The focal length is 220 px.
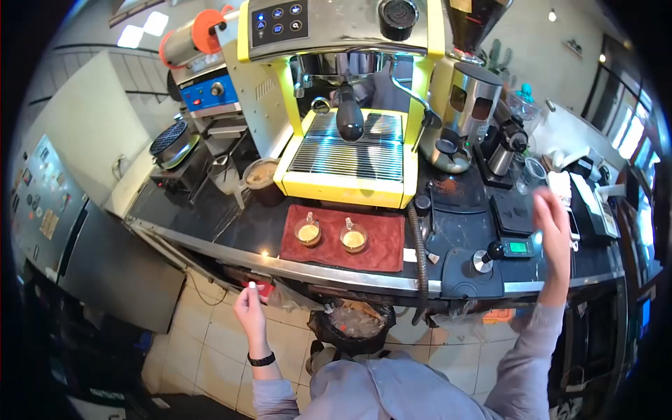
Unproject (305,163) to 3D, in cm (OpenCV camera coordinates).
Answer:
(-7.8, -10.4, 47.3)

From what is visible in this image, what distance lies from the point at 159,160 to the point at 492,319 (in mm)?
1647

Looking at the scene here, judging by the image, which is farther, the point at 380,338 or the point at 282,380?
the point at 380,338

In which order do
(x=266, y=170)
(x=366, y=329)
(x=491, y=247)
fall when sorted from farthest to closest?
(x=366, y=329) → (x=266, y=170) → (x=491, y=247)

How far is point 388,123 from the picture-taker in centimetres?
55.3

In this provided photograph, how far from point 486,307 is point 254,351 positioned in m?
0.745

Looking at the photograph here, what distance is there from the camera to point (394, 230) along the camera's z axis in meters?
0.496

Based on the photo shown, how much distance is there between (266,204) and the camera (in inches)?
22.67

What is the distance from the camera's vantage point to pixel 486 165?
1.919ft

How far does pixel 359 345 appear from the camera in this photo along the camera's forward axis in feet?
2.937

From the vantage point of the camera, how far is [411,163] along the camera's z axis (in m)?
0.449

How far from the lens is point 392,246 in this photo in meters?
0.474

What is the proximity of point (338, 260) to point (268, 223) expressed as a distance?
0.717 feet

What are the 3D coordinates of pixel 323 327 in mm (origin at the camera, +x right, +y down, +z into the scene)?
(-86, 597, 983)

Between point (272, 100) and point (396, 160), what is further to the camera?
point (272, 100)

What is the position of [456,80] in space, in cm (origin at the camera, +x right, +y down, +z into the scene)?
(25.2, -28.3, 35.6)

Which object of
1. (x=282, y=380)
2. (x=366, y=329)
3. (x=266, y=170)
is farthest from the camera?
(x=366, y=329)

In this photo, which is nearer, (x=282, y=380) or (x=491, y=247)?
(x=282, y=380)

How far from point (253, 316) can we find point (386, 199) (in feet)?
1.136

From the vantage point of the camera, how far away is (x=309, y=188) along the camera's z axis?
0.453 metres

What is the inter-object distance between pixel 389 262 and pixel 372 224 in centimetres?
10.5

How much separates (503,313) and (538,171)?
81.1cm

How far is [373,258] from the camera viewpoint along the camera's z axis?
46.3 centimetres
